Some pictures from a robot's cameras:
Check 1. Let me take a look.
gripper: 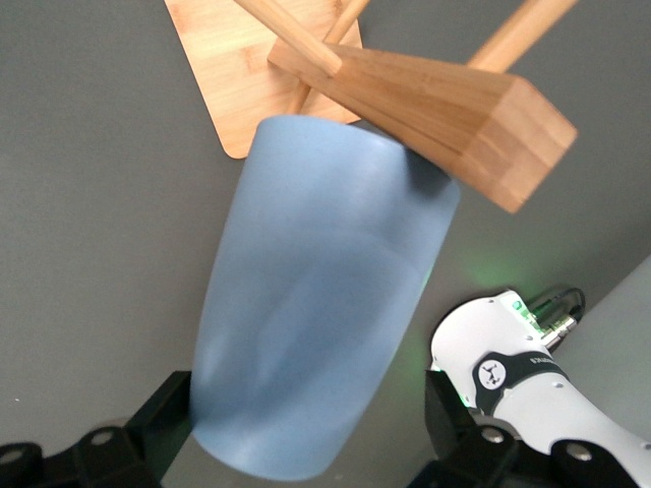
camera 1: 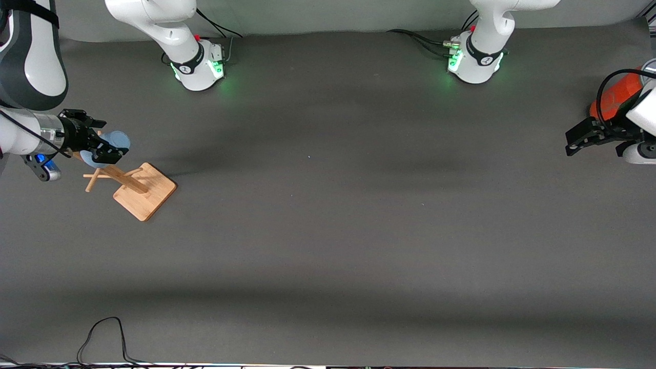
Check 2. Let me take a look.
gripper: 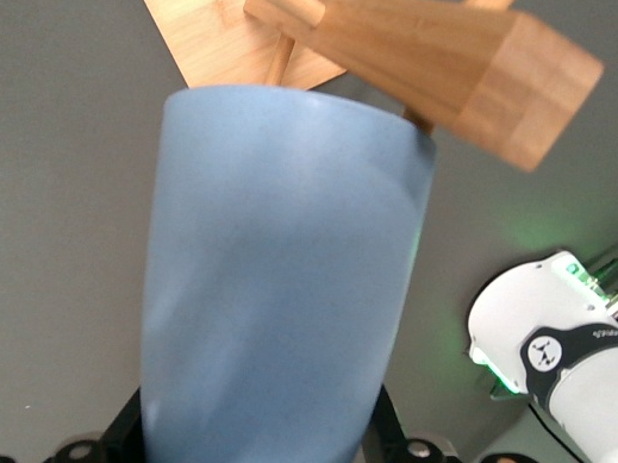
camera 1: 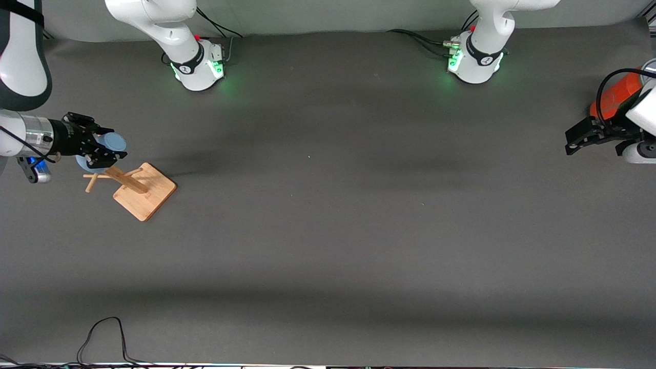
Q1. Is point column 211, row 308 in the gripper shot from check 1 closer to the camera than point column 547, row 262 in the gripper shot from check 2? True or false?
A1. True.

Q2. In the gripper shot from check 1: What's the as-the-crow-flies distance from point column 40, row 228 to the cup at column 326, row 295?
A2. Approximately 402 mm.

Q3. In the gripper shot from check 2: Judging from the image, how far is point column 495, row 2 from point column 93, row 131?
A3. Approximately 368 mm.

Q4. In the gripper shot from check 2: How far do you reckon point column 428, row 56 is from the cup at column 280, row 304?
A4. Approximately 70 mm.

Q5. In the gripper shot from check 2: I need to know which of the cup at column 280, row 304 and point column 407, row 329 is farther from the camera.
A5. Point column 407, row 329.

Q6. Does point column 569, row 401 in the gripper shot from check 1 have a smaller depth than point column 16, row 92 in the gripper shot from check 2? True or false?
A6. False.

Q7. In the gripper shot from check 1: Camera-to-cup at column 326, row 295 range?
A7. Approximately 115 mm.

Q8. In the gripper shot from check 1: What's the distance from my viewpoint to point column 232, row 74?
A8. Approximately 363 mm.

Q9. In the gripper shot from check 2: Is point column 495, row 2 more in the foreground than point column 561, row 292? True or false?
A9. True.

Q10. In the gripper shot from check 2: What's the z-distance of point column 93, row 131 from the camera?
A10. Approximately 394 mm.

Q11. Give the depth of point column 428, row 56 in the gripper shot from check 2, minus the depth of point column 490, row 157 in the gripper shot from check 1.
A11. 21 mm.

